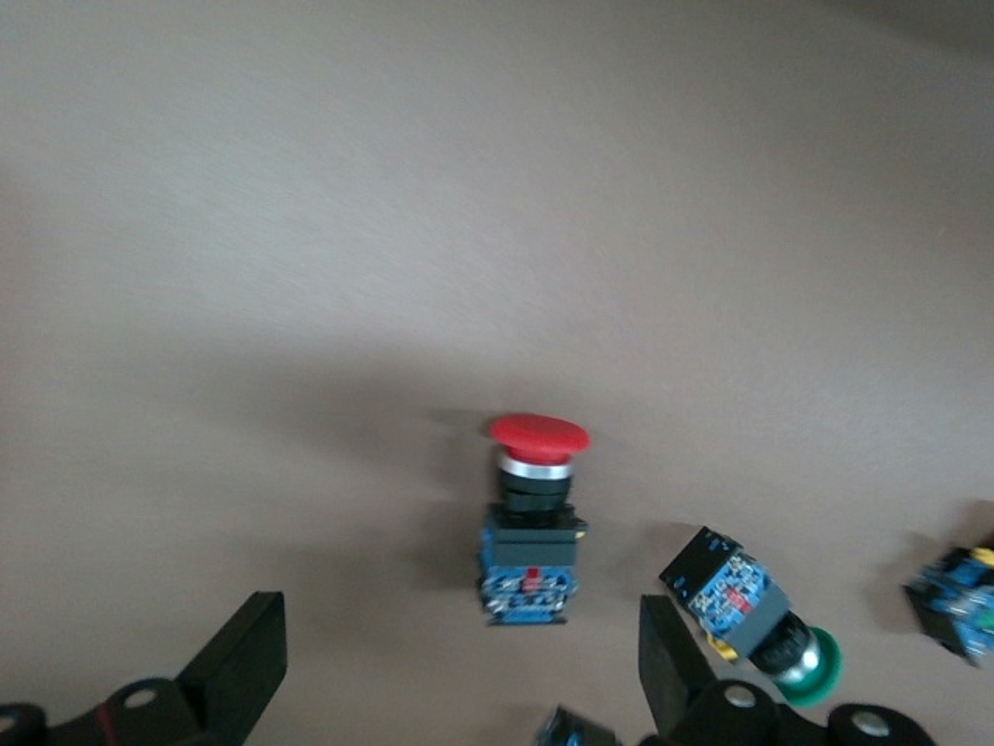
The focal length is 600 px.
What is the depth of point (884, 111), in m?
0.275
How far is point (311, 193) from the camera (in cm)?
22.9
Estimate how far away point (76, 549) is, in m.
0.226
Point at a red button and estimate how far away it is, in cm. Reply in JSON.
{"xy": [536, 439], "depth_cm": 23.7}
